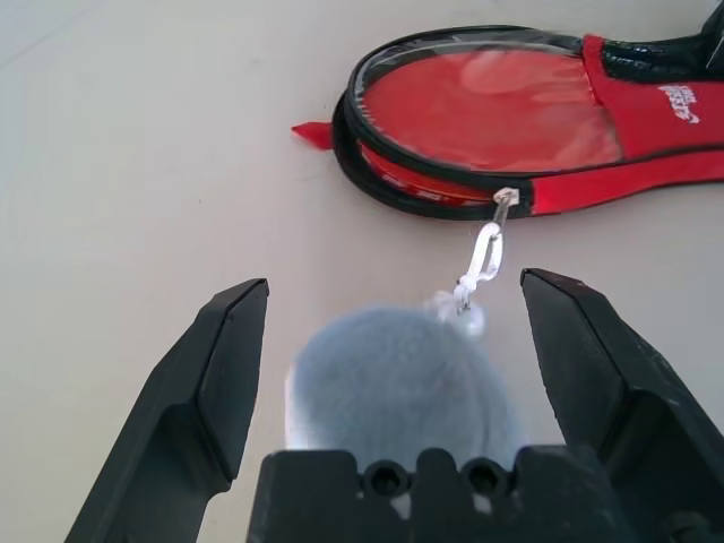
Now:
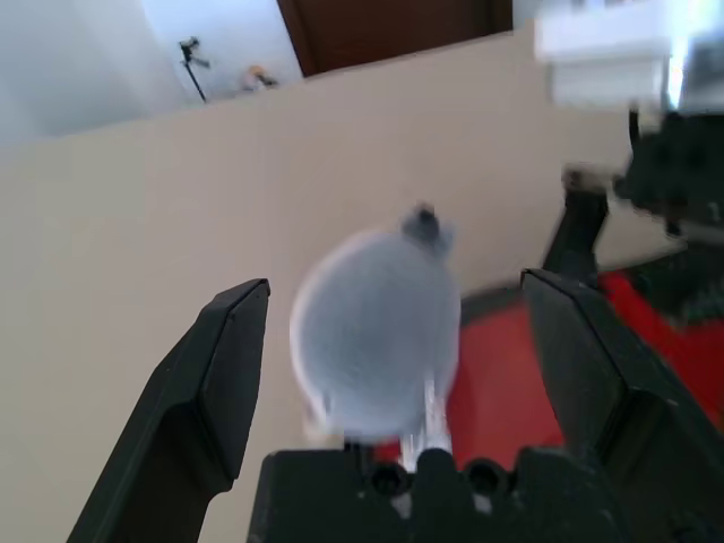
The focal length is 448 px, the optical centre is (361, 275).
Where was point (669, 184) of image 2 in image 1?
out of view
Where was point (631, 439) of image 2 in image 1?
on the gripper
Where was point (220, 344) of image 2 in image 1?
on the gripper
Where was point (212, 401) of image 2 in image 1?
on the gripper
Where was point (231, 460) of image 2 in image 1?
on the gripper
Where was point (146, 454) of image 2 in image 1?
on the gripper
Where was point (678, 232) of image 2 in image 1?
out of view
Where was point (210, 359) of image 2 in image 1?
on the gripper
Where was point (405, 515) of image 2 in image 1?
on the gripper
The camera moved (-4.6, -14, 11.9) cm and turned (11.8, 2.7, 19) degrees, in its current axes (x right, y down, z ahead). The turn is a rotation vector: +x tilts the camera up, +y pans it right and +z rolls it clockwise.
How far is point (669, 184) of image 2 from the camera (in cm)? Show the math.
Match in image 1: out of view, so can't triangulate
Depth by eye ≈ 16.7 cm
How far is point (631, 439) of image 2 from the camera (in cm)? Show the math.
Match in image 1: it moves with the camera, so can't triangulate
Depth by eye ≈ 7.5 cm
